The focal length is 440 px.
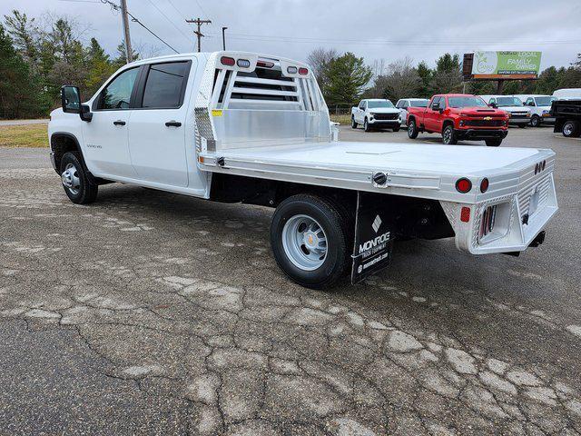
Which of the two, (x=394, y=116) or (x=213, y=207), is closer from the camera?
(x=213, y=207)

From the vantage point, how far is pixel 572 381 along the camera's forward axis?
254cm

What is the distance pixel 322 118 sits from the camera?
590 cm

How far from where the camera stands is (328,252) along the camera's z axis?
3.46 m

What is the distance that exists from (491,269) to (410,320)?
5.10 ft

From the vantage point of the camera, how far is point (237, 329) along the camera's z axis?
305cm

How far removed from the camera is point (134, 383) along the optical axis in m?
2.46

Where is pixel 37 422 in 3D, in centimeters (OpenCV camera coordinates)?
(-124, 101, 215)

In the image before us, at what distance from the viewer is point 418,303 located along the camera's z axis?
3508 millimetres

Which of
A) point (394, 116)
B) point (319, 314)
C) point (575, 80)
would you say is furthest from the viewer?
point (575, 80)

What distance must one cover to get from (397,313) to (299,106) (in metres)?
3.32

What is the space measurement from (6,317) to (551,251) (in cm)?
524

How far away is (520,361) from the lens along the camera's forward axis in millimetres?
2721

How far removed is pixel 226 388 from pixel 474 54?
186 feet

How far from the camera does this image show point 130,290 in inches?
144

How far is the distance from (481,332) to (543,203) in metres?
1.65

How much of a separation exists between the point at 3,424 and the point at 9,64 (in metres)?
45.7

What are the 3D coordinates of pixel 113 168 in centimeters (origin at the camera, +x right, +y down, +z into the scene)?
(-236, -66, 582)

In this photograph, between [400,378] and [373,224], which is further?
[373,224]

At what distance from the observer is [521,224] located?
3.04 m

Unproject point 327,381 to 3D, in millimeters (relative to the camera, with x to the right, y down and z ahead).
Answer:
(210, 930, 2498)

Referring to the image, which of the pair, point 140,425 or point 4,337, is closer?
point 140,425

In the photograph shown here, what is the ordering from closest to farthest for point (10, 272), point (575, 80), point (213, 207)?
1. point (10, 272)
2. point (213, 207)
3. point (575, 80)
